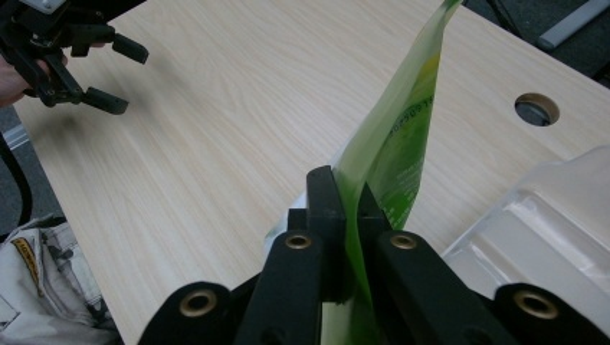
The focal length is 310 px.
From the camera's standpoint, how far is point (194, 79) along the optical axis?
439 millimetres

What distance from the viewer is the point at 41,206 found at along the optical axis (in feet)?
3.483

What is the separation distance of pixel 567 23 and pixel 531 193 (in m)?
1.291

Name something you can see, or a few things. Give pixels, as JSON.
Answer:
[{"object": "clear plastic tray", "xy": [554, 216]}, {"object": "bag", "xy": [394, 144]}]

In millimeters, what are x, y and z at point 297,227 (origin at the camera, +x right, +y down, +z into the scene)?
(-2, 16, 90)

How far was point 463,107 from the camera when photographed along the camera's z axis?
382mm

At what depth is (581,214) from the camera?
308 mm

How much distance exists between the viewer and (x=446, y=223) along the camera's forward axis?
0.325 m

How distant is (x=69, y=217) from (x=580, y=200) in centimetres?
54.8

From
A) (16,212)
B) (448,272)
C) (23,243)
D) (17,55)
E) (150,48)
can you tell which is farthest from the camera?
(16,212)

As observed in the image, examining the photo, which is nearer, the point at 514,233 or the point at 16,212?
the point at 514,233

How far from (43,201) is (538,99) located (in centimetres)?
138.4

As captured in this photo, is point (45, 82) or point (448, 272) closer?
point (448, 272)

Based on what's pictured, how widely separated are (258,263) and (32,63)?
29.5 cm

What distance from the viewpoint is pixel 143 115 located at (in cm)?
42.0

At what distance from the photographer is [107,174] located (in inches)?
15.19

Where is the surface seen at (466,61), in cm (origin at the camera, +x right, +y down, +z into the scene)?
(21.5, -14.7, 41.1)

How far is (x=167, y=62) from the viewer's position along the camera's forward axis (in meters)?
0.457
